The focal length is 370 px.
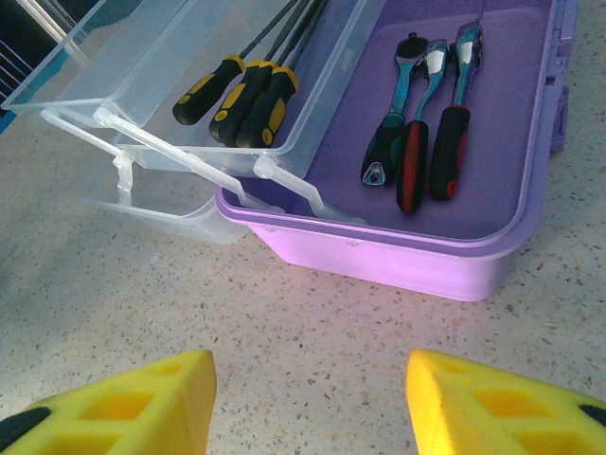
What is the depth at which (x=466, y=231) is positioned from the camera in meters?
0.212

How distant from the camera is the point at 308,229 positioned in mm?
169

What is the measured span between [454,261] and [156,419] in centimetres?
12.6

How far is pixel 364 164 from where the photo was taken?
24.7 centimetres

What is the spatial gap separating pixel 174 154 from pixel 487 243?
5.82 inches

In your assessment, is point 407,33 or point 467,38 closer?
point 467,38

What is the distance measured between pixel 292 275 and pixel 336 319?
0.147 ft

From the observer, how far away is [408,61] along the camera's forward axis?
0.934 feet

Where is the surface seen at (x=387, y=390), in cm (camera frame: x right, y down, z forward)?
(4.2, 8.0, 18.7)

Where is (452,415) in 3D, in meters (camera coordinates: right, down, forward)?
(0.026, 0.033, 0.066)

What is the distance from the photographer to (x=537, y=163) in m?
0.144

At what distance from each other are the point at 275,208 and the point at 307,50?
0.111 meters

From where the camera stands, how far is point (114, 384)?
0.235ft

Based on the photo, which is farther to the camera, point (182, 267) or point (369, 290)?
point (182, 267)

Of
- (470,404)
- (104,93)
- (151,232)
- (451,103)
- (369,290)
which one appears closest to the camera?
(470,404)

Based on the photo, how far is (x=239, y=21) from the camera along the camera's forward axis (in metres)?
0.272

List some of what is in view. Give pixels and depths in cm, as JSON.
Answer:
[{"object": "tray", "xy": [143, 85], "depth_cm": 19.0}]

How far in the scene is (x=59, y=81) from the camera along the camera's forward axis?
0.246 m
